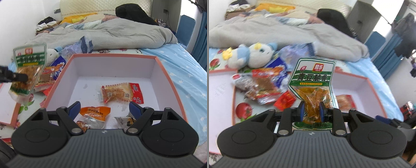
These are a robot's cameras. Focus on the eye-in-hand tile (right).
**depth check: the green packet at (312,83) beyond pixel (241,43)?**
no

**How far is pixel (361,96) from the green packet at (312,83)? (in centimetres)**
about 44.0 centimeters

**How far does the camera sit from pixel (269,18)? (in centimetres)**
about 65.6 centimeters

